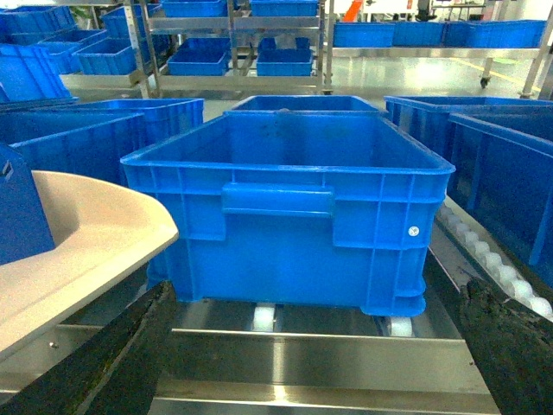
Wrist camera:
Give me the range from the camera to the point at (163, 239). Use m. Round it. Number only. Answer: 0.30
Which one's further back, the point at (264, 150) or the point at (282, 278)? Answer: point at (264, 150)
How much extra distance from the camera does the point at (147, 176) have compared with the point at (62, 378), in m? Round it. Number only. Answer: 0.26
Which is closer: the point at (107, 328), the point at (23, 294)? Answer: point at (107, 328)
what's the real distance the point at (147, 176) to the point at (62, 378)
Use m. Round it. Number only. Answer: 0.28
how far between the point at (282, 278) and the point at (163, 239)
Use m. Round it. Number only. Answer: 0.13
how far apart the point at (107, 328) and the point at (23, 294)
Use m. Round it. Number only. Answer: 0.22
